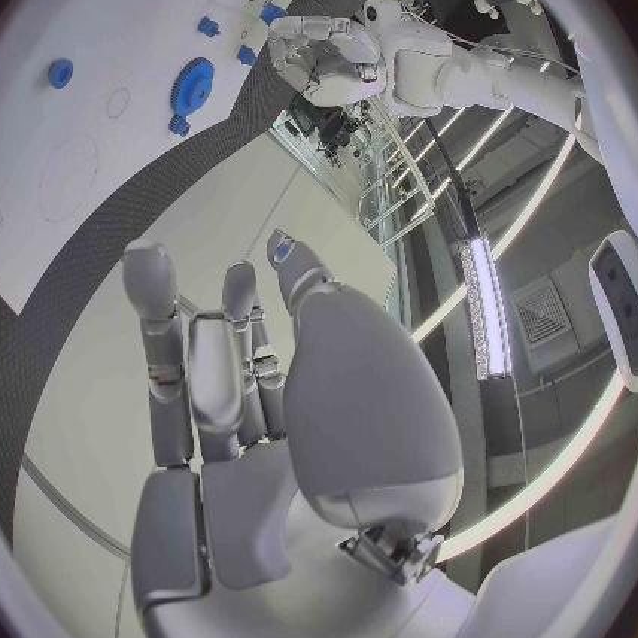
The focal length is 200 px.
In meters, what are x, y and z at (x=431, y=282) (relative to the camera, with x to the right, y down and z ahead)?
(1.415, -0.363, 2.308)

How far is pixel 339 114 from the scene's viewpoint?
1.47 meters

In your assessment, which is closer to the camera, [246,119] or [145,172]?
[145,172]

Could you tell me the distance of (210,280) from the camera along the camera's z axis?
111.7 centimetres

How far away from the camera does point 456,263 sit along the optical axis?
2.11 m

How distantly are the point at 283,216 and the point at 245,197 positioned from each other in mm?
286

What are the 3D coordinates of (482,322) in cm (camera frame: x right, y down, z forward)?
(51.7, 0.9, 52.2)

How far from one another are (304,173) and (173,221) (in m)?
0.90

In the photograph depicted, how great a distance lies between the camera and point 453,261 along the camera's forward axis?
2.15 meters

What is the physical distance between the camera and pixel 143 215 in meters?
0.23

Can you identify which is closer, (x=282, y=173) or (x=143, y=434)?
(x=143, y=434)

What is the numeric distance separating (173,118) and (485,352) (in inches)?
31.52

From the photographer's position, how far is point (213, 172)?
1.00 meters

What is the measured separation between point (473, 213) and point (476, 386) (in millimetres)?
1937

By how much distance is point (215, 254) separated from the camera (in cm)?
111.5

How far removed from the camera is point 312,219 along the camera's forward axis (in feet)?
4.53

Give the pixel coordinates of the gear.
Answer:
(191, 84)

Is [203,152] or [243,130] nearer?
[203,152]
